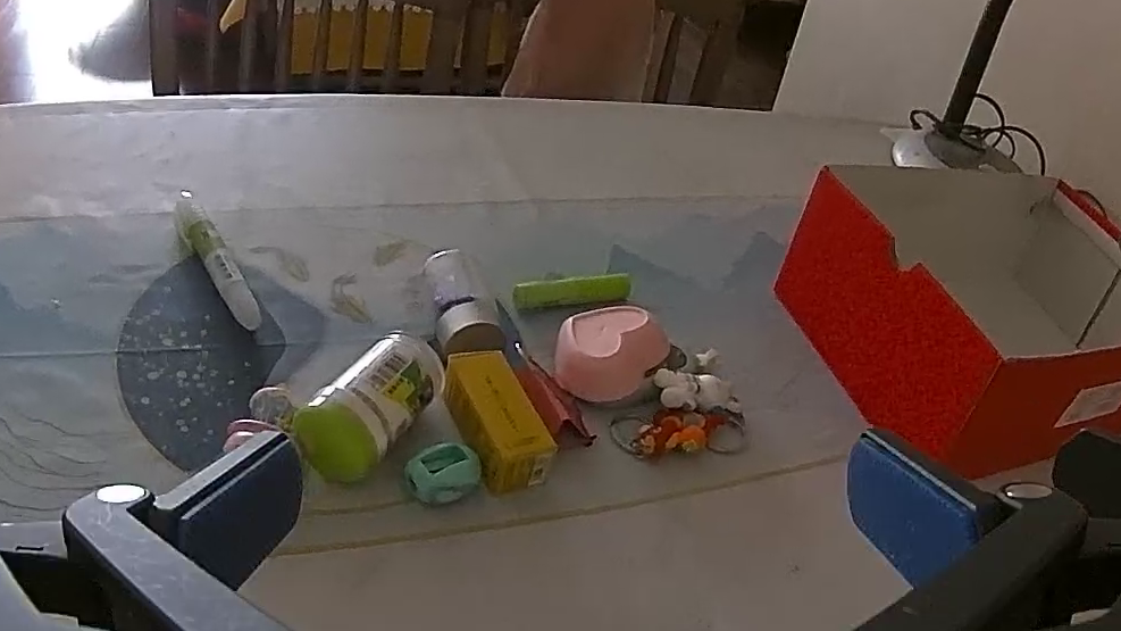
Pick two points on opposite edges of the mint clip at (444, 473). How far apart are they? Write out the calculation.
Real size ≈ 3.7 cm
Endpoints: (405, 486), (480, 462)
Size in the image = sqrt((480 - 405)^2 + (486 - 462)^2) = 79 px
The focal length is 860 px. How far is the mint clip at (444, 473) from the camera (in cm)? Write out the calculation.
Depth = focal length * real size / size in the image = 860 * 3.7 / 79 = 40.3 cm
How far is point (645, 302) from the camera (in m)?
0.561
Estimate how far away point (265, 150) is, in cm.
62.3
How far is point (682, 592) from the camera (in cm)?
37.3
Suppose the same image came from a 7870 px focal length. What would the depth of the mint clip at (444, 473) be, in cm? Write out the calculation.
Depth = focal length * real size / size in the image = 7870 * 3.7 / 79 = 368.6 cm
